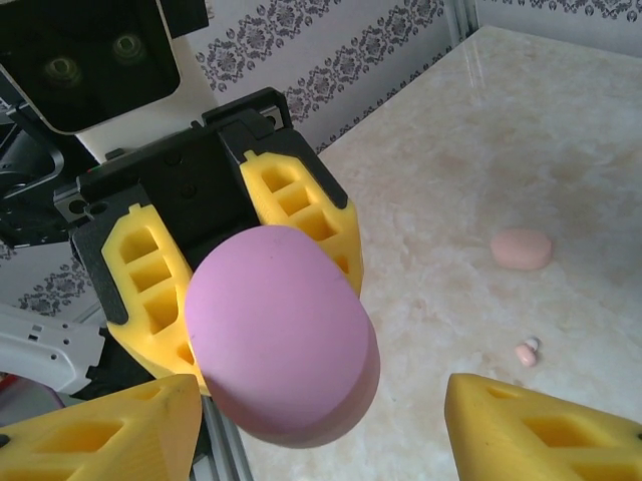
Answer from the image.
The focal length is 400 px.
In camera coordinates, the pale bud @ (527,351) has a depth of 14.5 inches.
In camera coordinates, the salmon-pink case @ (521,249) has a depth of 16.4 inches.
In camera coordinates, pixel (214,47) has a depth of 24.1 inches.
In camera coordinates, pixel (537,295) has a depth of 16.0 inches.
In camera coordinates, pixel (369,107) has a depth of 31.3 inches.
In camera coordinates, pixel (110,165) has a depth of 5.4 inches.
